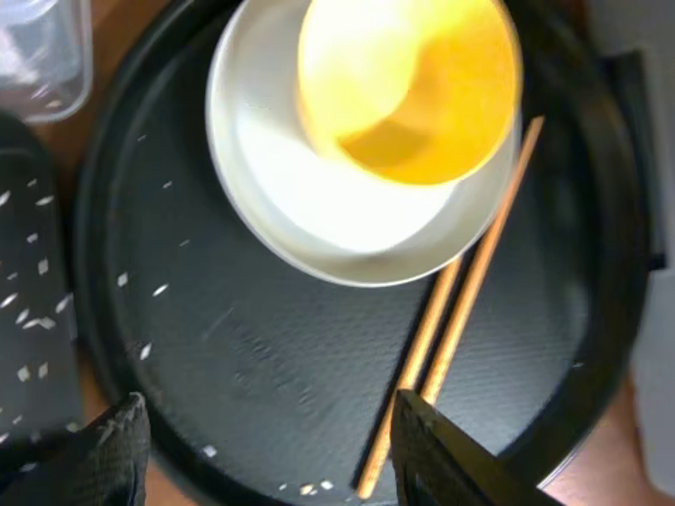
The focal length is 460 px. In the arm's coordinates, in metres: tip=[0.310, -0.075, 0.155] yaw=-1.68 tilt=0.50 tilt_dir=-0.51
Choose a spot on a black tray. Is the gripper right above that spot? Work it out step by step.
Black tray: pixel (265, 377)
Spot straight below the gripper: (209, 313)
Error right in the picture ≈ 0.033 m
Error up in the picture ≈ -0.038 m
Picture right, in the arm's axes = (cos(yaw), sin(yaw)) = (cos(-1.68), sin(-1.68)) = (-0.109, -0.994)
Picture up, in the arm's axes = (-sin(yaw), cos(yaw)) = (0.994, -0.109)
Move = error right × picture right + error up × picture up = 0.033 × (-0.109, -0.994) + (-0.038) × (0.994, -0.109) = (-0.041, -0.029) m
Goal = tip + move = (0.310, -0.075) + (-0.041, -0.029) = (0.269, -0.104) m
Distance to move = √((-0.041)² + (-0.029)²) = 0.050 m
Lined up (within 0.02 m)? 0.050 ≥ 0.02, so no
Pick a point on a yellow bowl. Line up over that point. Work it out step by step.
Yellow bowl: pixel (411, 68)
Spot straight below the gripper: (209, 313)
Error right in the picture ≈ 0.119 m
Error up in the picture ≈ 0.149 m
Picture right, in the arm's axes = (cos(yaw), sin(yaw)) = (cos(-1.68), sin(-1.68)) = (-0.109, -0.994)
Picture up, in the arm's axes = (-sin(yaw), cos(yaw)) = (0.994, -0.109)
Move = error right × picture right + error up × picture up = 0.119 × (-0.109, -0.994) + 0.149 × (0.994, -0.109) = (0.135, -0.135) m
Goal = tip + move = (0.310, -0.075) + (0.135, -0.135) = (0.445, -0.210) m
Distance to move = √(0.135² + (-0.135)²) = 0.191 m
Lined up already (within 0.02 m)? 0.191 ≥ 0.02, so no
